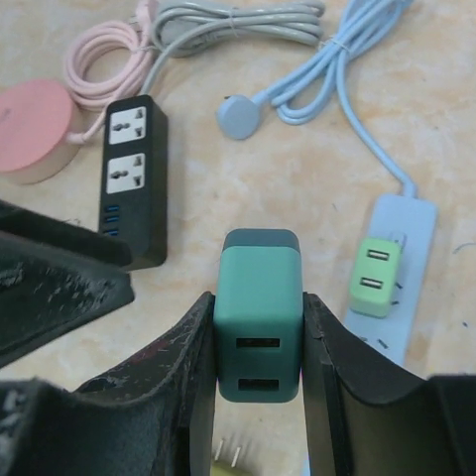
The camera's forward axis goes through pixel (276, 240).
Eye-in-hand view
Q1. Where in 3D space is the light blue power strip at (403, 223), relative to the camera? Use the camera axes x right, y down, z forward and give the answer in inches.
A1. [3.6, -0.5, 12.2]

